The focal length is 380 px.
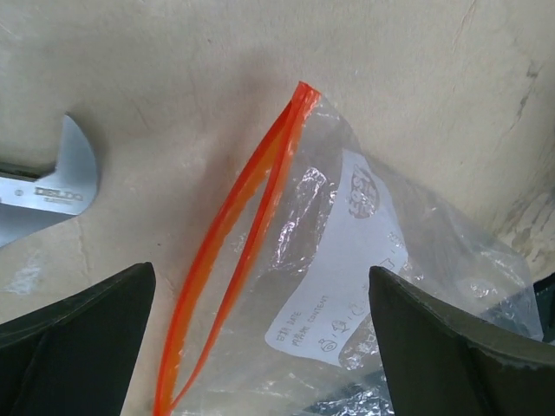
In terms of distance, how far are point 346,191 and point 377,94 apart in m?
0.073

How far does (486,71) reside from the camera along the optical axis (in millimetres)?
247

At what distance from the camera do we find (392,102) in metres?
0.230

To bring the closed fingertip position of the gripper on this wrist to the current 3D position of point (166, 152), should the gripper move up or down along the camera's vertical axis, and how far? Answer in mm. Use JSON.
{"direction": "up", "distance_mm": 54}

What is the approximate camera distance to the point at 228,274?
0.800 feet

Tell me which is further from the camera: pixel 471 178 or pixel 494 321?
pixel 494 321

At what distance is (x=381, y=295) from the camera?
0.421 ft

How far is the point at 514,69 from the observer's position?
10.06 inches

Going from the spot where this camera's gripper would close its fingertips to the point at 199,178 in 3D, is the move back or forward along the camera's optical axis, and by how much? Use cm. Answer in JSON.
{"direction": "forward", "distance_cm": 5.6}

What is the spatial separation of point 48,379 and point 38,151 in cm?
12.3

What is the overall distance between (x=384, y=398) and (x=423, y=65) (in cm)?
33.9

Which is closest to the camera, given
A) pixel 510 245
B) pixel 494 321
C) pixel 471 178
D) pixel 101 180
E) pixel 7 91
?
pixel 7 91

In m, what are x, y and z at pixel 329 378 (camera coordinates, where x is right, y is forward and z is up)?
(0.048, 0.347, -0.159)

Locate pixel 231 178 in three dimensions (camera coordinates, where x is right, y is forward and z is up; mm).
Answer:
(-26, 212, 16)

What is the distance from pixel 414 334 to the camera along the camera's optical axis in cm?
9.8

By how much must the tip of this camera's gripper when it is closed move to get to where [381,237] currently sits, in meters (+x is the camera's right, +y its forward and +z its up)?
(0.062, 0.050, 0.010)

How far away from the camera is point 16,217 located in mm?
165

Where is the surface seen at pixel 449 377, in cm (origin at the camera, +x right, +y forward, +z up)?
(3.6, 7.8, -3.6)

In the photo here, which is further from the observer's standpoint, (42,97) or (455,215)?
(455,215)

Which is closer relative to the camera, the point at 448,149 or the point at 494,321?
the point at 448,149

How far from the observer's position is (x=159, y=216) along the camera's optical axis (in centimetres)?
20.6

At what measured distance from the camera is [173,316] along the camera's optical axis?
0.752 ft

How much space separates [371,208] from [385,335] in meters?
0.084

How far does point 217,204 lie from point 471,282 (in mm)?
266

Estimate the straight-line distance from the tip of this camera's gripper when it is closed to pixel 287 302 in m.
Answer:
0.070

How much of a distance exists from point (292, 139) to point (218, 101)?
1.78 inches

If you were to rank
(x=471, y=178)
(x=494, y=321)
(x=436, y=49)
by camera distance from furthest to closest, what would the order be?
(x=494, y=321) > (x=471, y=178) > (x=436, y=49)
